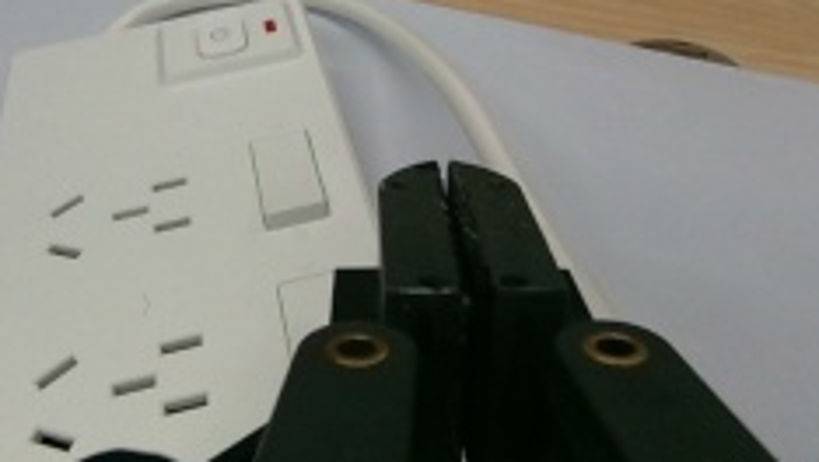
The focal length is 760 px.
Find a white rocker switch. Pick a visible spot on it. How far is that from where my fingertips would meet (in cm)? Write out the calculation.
Where the fingertips would meet: at (436, 222), depth ≈ 11.2 cm
White rocker switch: at (288, 176), depth ≈ 16.8 cm
Ahead = object depth − fingertip depth = 16.8 − 11.2 = 5.6 cm
Right of the fingertips ≈ -2.8 cm
Down from the fingertips ≈ -0.7 cm
Straight-line distance = √(ahead² + right² + down²) = √(5.6² + (-2.8)² + (-0.7)²) = 6.3 cm
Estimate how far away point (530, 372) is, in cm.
7.7
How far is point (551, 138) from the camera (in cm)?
20.9
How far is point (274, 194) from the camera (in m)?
0.164
